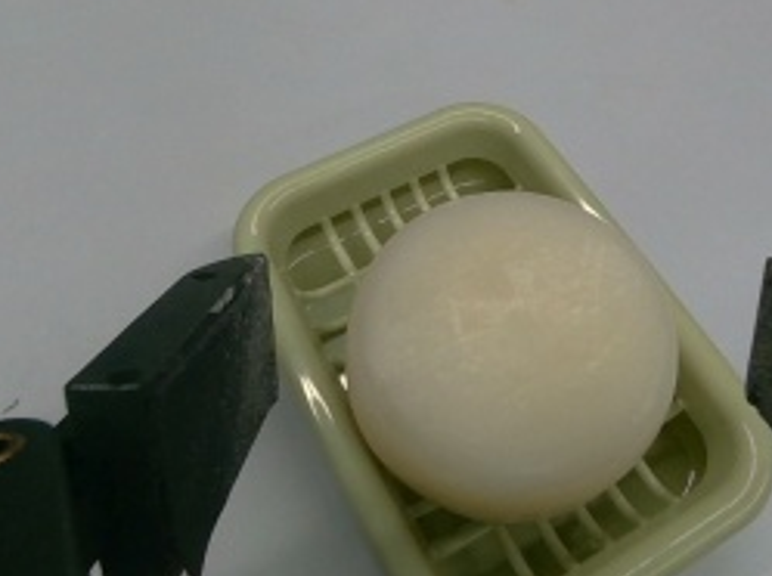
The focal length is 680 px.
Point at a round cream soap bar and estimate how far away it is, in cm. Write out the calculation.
Position in the image: (513, 342)
Endpoints: (348, 357), (677, 357)
Apparent size = 677 - 348 = 329 px
Real size ≈ 6.3 cm
Depth = focal length · real size / apparent size = 680 · 6.3 / 329 = 13.0 cm
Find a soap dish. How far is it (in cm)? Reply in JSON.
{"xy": [550, 574], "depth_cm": 13.6}
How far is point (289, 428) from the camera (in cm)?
16.9
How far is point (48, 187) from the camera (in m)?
0.201
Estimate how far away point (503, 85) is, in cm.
22.5
